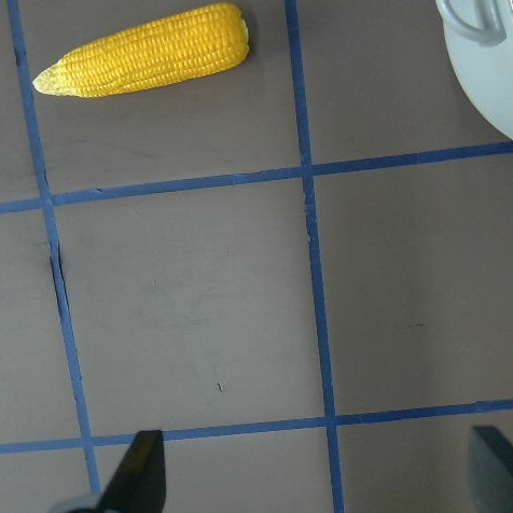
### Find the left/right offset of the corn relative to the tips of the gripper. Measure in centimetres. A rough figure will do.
Left 11 cm.

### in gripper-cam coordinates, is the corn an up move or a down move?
Up.

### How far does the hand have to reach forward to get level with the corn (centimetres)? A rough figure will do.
~25 cm.

